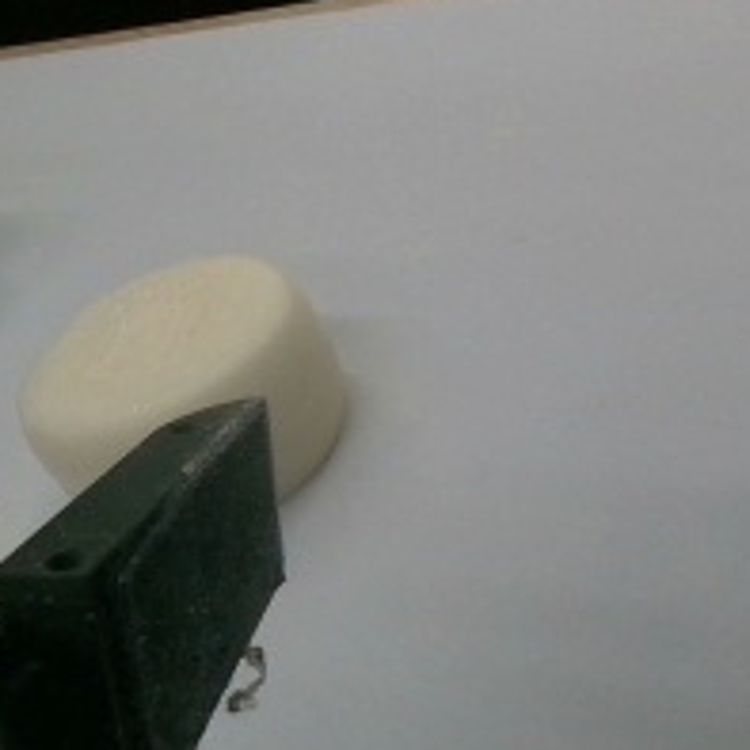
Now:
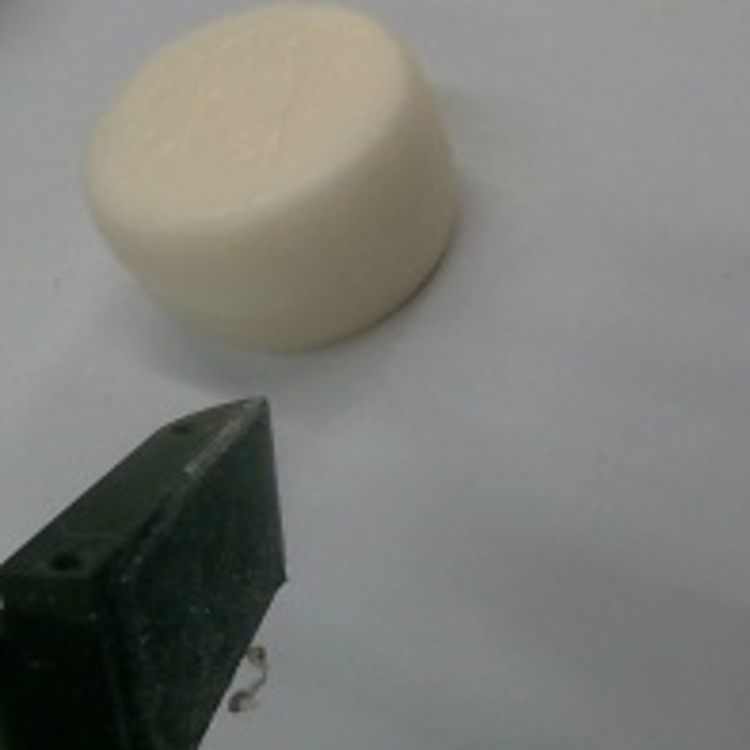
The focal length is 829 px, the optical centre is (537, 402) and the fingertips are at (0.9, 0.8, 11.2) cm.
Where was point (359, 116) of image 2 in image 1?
[250, 327]
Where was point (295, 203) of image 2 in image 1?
[195, 397]
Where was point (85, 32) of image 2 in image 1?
[36, 314]
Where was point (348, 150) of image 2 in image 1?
[240, 353]
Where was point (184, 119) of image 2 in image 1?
[106, 349]
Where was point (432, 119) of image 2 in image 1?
[316, 331]
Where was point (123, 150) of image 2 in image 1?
[54, 378]
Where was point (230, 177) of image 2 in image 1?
[142, 384]
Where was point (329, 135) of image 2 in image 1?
[225, 343]
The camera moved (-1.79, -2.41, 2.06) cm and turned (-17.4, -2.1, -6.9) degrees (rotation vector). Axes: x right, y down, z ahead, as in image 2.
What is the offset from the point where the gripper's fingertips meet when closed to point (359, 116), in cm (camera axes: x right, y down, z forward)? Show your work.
Match in image 1: (250, 327)
Lens distortion: small
With the camera's turn undone = (250, 327) rotated by (17.4, 2.1, 6.9) degrees = (289, 25)
Shift in y = 25 − 116 = -91 px
Pixels from centre = 25 − 402 = -377 px
Depth = (focal length × move down − pixels from centre × move ahead) ÷ shift = (829 × (-2.41) − (-377) × 2.06) ÷ (-91) = (-1997.89 − (-776.62)) ÷ (-91) = -1221.27 ÷ (-91) = 13.4 cm
Right of the camera = (x − centre x) × depth ÷ focal length = (359 − 537) × 13.4 ÷ 829 = -2.9 cm
Down from the camera = (y − centre y) × depth ÷ focal length = (116 − 402) × 13.4 ÷ 829 = -4.6 cm
Offset = (right, down, depth) − fingertips = (-2.9, -4.6, 13.4) − (0.9, 0.8, 11.2) = (-3.8, -5.4, 2.2) cm
Between the fingers? no
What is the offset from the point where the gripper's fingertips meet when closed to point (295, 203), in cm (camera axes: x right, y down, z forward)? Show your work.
Match in image 1: (195, 397)
Lens distortion: small
With the camera's turn undone = (195, 397) rotated by (17.4, 2.1, 6.9) degrees = (231, 97)
Shift in y = 97 − 203 = -106 px
Pixels from centre = 97 − 402 = -305 px
Depth = (focal length × move down − pixels from centre × move ahead) ÷ shift = (829 × (-2.41) − (-305) × 2.06) ÷ (-106) = (-1997.89 − (-628.3)) ÷ (-106) = -1369.59 ÷ (-106) = 12.9 cm
Right of the camera = (x − centre x) × depth ÷ focal length = (295 − 537) × 12.9 ÷ 829 = -3.8 cm
Down from the camera = (y − centre y) × depth ÷ focal length = (203 − 402) × 12.9 ÷ 829 = -3.1 cm
Offset = (right, down, depth) − fingertips = (-3.8, -3.1, 12.9) − (0.9, 0.8, 11.2) = (-4.7, -3.9, 1.7) cm
Between the fingers? no
